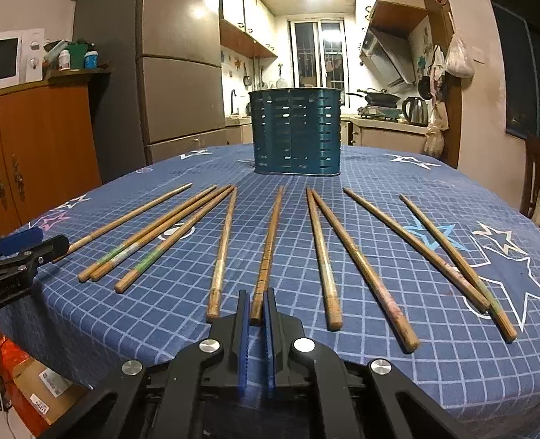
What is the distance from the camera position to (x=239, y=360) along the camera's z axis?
0.237ft

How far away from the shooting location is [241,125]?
168.0cm

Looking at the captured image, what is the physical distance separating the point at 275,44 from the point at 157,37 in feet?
8.926

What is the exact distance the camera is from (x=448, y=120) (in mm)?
1076

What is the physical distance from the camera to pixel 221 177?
40.5 cm

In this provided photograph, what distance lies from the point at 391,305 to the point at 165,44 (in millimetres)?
1089

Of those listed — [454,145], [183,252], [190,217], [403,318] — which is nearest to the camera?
[403,318]

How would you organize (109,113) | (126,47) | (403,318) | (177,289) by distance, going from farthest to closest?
(109,113) > (126,47) > (177,289) > (403,318)

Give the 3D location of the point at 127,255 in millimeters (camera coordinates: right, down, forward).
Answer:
(-117, 29, 183)

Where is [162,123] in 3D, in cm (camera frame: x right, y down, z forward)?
(-40.7, -37.5, 85.5)

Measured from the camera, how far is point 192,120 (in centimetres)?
101.8

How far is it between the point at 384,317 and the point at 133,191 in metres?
0.404

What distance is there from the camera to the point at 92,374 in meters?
0.119

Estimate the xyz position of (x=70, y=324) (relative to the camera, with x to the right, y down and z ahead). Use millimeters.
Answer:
(-127, 67, 114)

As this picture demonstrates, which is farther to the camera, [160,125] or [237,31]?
[237,31]

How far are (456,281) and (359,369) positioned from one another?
11.3 centimetres

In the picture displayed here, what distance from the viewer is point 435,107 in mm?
1119

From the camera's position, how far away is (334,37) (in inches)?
109.38

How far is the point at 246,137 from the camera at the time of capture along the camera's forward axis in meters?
1.763

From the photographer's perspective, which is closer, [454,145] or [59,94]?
[59,94]

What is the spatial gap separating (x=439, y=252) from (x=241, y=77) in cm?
325.4

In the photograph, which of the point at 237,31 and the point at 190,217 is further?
the point at 237,31

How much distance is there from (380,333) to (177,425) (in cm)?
10.2
